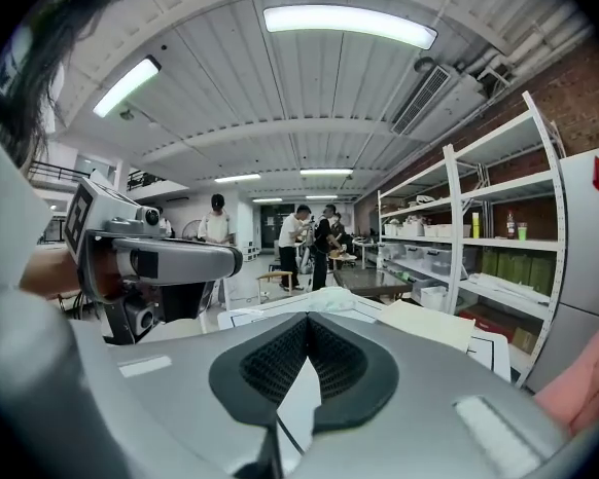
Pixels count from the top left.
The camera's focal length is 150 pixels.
Tell me the distance between the camera and the point at column 419, row 107. Answer: approximately 1.22 metres
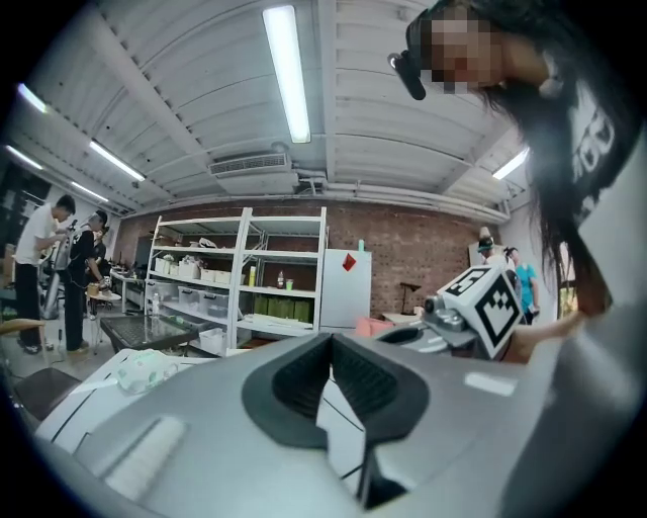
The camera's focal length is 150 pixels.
Tell me the distance between the camera and the point at column 201, row 339. Answer: approximately 1.39 metres
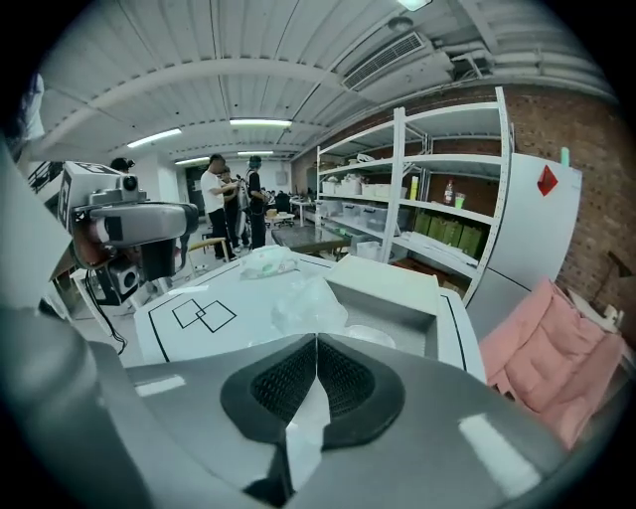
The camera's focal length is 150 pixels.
Tell me the distance between the camera and the point at column 226, row 136. Answer: approximately 3.27 metres
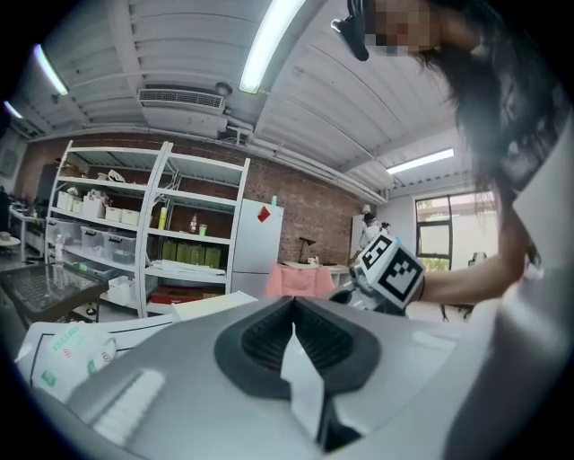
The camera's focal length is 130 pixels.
Tell me the distance between the camera and the point at column 322, row 145. Answer: approximately 2.22 metres
